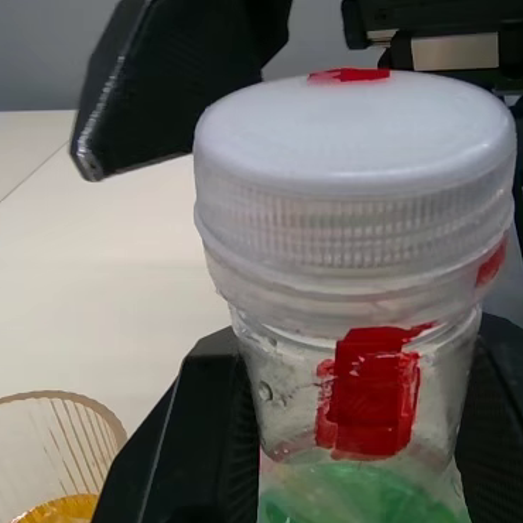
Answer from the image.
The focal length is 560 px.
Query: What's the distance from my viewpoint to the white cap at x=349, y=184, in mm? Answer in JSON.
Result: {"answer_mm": 52}
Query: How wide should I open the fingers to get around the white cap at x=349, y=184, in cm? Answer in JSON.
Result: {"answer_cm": 3.4}
